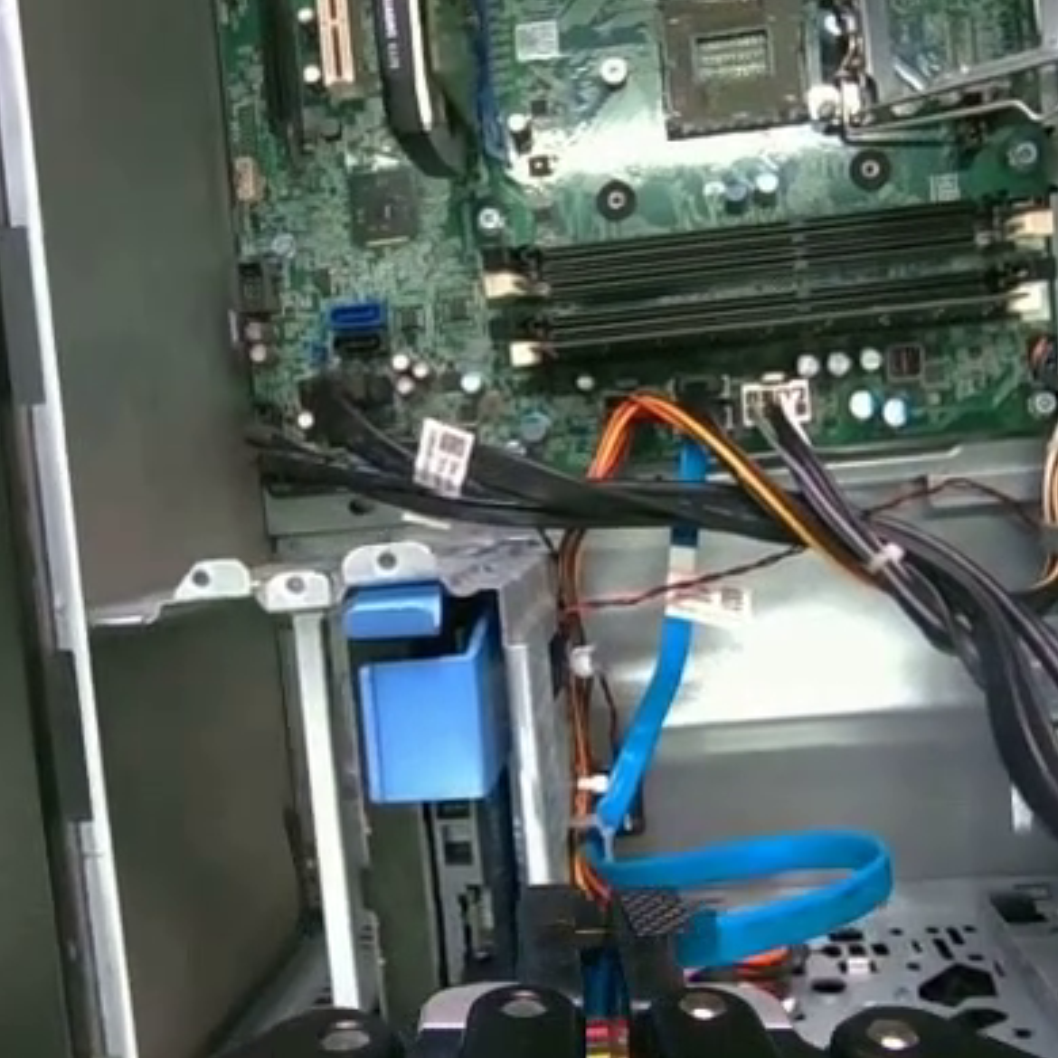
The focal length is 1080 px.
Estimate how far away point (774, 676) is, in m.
0.346
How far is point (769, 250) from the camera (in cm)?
31.5
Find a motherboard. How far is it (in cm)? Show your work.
Position in the image: (595, 131)
Edge pixels: (234, 164), (1053, 164)
Size in the image = 1053 − 234 = 819 px
Real size ≈ 24.6 cm
Depth = focal length × real size / size in the image = 1080 × 24.6 / 819 = 32.4 cm
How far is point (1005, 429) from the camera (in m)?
0.316
